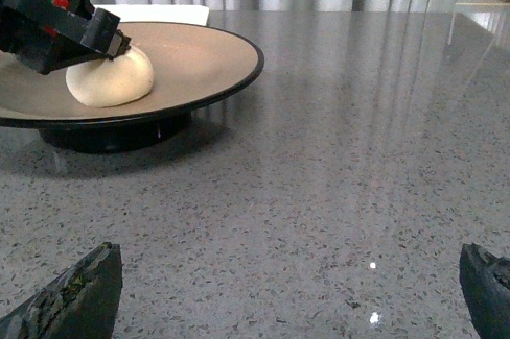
how far is the white bun @ (99, 83) away from the gripper tips
I need it in centimetres. A rough figure will do. Return JSON.
=> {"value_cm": 22}
